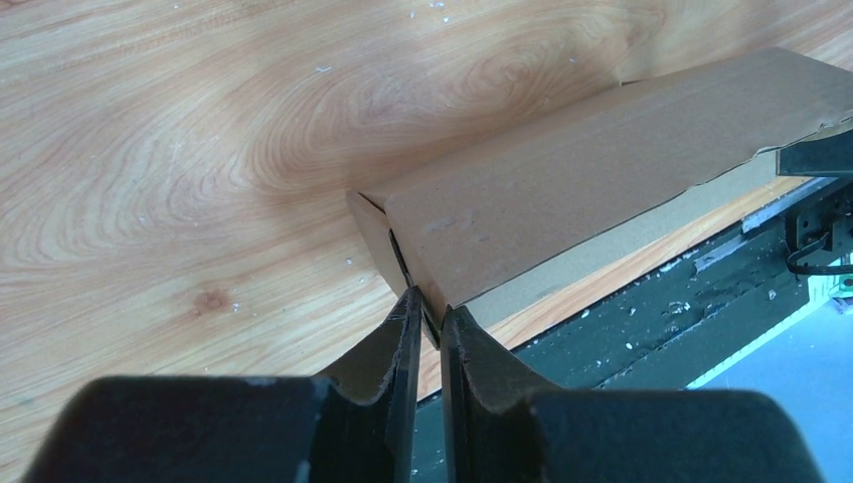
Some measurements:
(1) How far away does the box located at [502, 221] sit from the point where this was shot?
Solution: ~14.2 centimetres
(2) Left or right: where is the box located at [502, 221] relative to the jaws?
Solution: Right
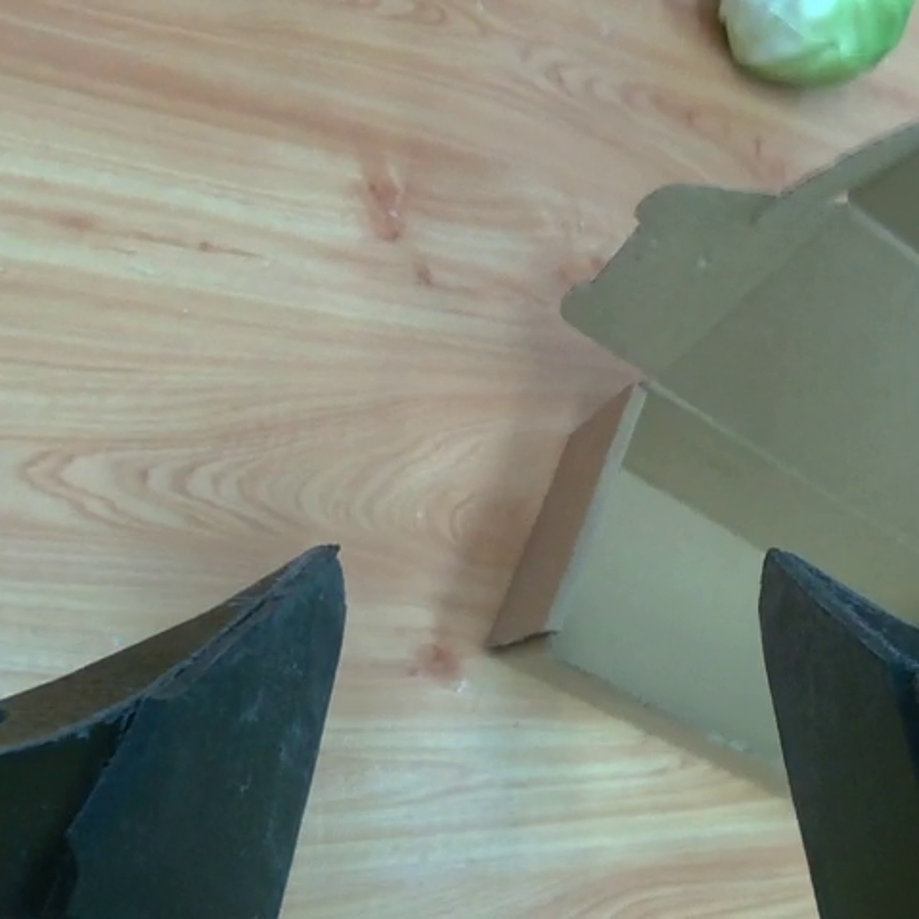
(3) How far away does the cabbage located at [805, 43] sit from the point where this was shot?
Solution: ~38.4 centimetres
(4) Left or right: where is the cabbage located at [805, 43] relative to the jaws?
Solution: Right
